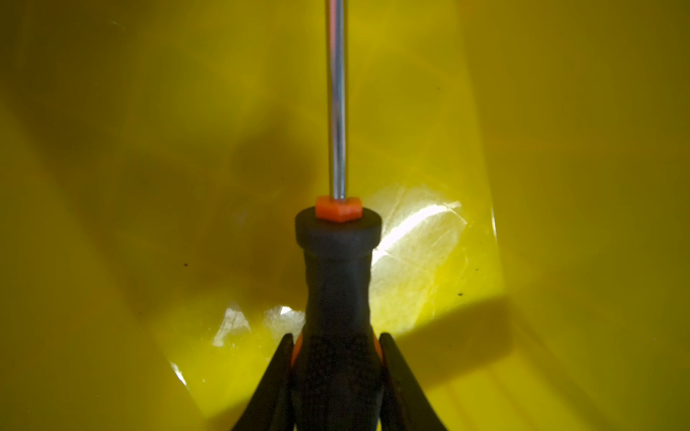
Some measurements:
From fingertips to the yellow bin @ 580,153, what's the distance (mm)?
96 mm.
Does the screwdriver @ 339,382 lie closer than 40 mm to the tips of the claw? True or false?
True.
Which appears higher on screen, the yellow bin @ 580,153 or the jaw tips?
The yellow bin @ 580,153.
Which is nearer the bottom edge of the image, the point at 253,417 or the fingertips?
The point at 253,417.
